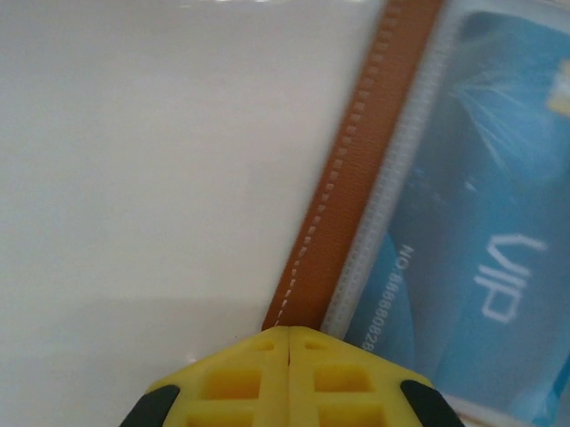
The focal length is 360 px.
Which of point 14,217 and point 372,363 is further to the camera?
point 14,217

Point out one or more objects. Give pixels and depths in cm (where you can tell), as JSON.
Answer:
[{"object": "brown leather card holder", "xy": [351, 168], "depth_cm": 9.3}, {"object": "clear plastic sleeve", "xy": [407, 150]}, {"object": "light blue VIP card", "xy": [489, 221], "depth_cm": 9.3}]

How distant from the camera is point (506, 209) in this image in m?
0.093

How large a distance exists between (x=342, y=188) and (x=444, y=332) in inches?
1.85

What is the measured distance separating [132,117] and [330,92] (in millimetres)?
53

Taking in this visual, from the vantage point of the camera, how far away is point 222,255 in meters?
0.097

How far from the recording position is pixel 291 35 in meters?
0.092

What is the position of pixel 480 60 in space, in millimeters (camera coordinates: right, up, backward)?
(50, 40, -91)

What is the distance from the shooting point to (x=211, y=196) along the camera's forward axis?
0.096 m

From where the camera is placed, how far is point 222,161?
0.095 m

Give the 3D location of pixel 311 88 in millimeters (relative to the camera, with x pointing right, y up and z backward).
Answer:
(7, 33, -93)

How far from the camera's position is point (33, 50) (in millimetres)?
95

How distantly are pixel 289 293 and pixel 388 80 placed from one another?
61mm

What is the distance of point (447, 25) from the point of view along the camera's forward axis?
0.090 m

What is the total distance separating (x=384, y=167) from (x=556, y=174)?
0.045 meters

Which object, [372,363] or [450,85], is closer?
[372,363]

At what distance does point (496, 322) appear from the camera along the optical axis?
0.310 feet
